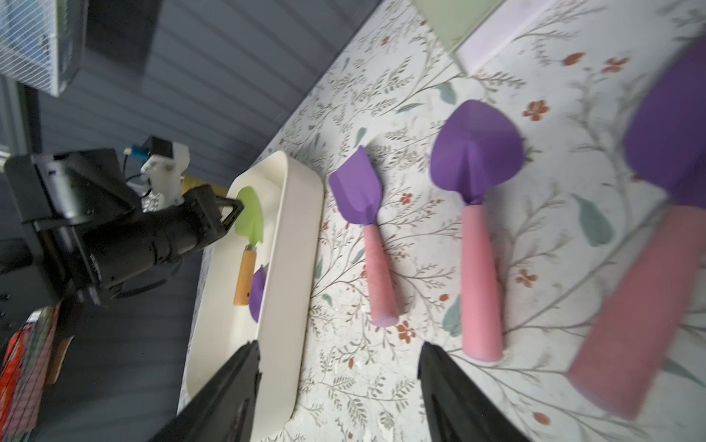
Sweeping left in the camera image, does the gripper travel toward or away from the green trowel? toward
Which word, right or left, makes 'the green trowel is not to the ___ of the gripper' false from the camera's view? left
